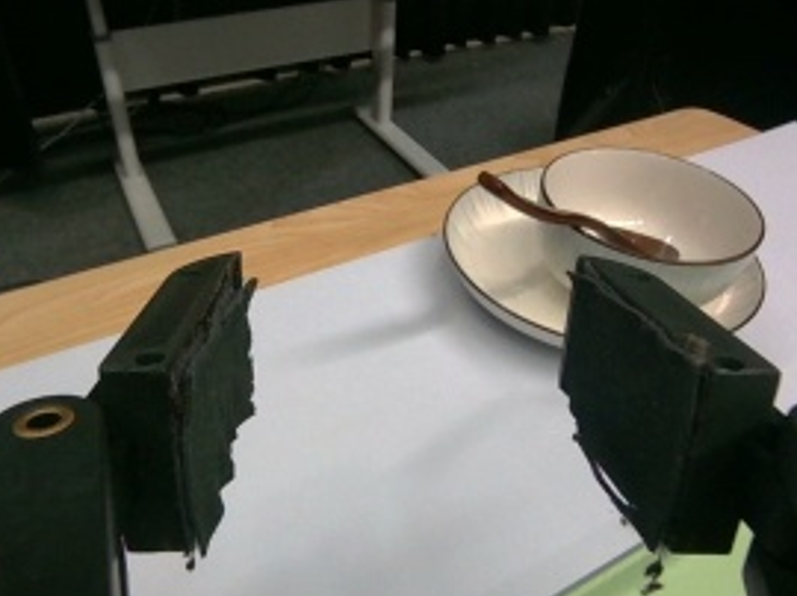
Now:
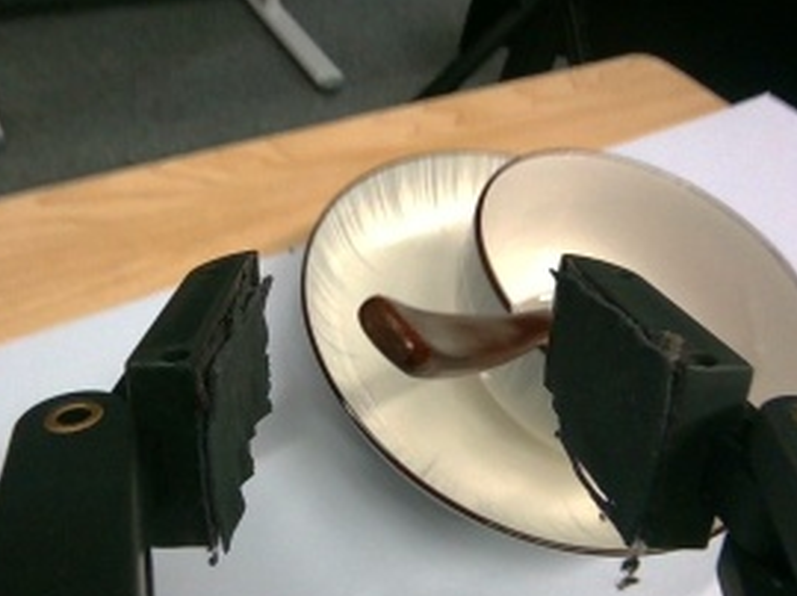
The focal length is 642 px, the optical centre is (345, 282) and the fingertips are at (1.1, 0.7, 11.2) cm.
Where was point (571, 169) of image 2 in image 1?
[604, 160]
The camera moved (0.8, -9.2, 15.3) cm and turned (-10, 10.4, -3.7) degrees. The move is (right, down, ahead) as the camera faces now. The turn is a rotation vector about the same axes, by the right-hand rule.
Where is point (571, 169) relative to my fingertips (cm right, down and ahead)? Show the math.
In image 1: (604, 160)
Lens distortion: small
Corrected for the turn = (604, 160) rotated by (10, -10.4, 3.7) degrees = (496, 63)
Parallax in y = 63 - 169 = -106 px
Pixels from centre = 63 - 282 = -219 px
Depth = (focal length * move down - pixels from centre * move ahead) / parallax = (642 * (-9.2) - (-219) * 15.3) / (-106) = (-5906.4 - (-3350.7)) / (-106) = -2555.7 / (-106) = 24.1 cm
Right of the camera = (x - centre x) * depth / focal length = (571 - 345) * 24.1 / 642 = 8.5 cm
Down from the camera = (y - centre y) * depth / focal length = (169 - 282) * 24.1 / 642 = -4.2 cm
From the fingertips = (right, down, depth) - fingertips = (8.5, -4.2, 24.1) - (1.1, 0.7, 11.2) = (7.4, -4.9, 12.9) cm
Between the fingers? no
